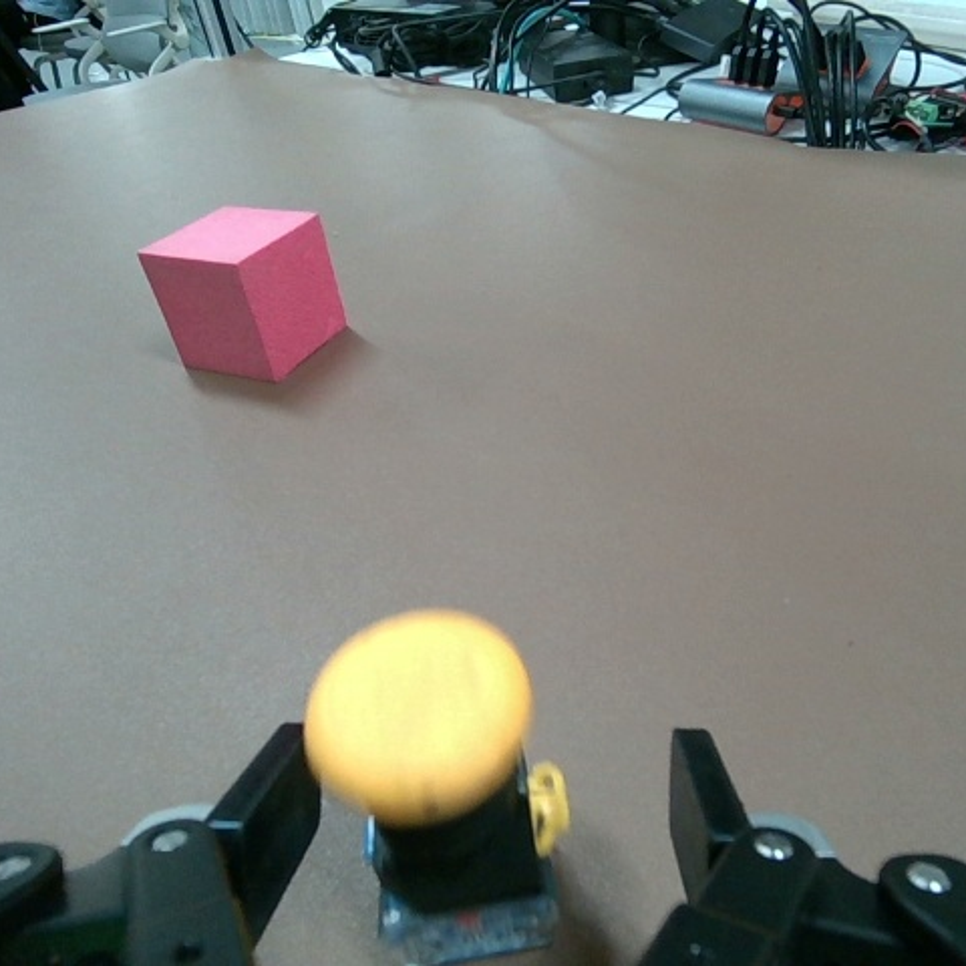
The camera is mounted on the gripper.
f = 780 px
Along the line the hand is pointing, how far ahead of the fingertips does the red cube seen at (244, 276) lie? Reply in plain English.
For the fingertips to be even with the red cube seen at (244, 276), the arm must advance 7.0in.
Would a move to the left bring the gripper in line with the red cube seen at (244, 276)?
yes
